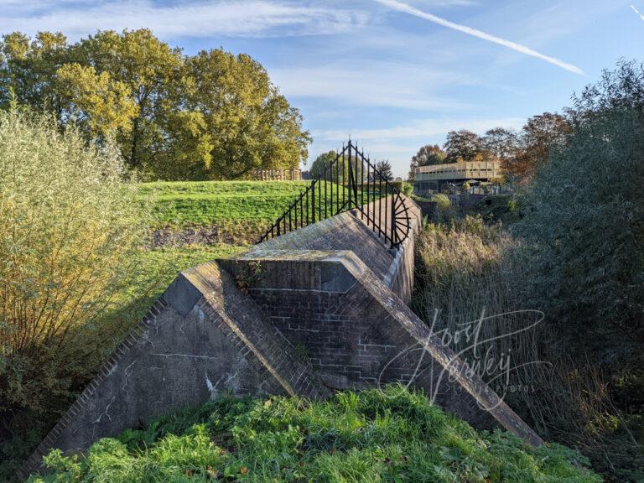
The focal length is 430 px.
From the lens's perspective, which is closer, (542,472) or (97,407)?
(542,472)

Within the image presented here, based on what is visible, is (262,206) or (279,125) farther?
(279,125)

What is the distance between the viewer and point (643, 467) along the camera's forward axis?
189 inches

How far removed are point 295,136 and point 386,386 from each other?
29.3 meters

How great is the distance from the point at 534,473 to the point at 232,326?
2.87m

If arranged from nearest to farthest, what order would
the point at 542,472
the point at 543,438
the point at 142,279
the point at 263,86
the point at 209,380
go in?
1. the point at 542,472
2. the point at 209,380
3. the point at 543,438
4. the point at 142,279
5. the point at 263,86

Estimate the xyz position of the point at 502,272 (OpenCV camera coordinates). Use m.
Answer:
(3.57, 0.60, 8.49)

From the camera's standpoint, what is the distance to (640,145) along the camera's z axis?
22.2ft

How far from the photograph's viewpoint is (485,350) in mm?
7117

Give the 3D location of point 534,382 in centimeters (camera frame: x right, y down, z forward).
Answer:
(319, 212, 645)

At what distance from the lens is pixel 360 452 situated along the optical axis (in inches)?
129

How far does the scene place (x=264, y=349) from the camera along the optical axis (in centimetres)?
446

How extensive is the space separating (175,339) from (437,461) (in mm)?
2722

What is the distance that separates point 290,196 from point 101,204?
13.2m

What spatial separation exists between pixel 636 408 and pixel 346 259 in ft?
18.1

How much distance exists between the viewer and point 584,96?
8.20 meters

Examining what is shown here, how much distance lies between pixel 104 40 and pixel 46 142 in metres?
26.0

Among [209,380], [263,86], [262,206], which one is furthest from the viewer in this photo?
[263,86]

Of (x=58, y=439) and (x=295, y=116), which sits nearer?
(x=58, y=439)

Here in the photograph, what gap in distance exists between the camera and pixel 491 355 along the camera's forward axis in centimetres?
696

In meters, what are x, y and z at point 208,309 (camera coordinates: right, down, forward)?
(-1.15, 0.68, 4.34)

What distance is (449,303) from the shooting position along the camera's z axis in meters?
8.02

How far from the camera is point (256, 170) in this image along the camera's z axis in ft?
102
